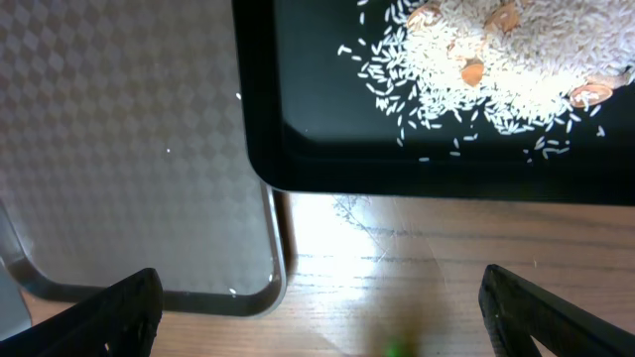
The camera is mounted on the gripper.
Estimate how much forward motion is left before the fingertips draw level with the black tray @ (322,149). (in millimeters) 141
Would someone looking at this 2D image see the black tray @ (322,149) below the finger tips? no
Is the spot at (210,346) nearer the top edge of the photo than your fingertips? no
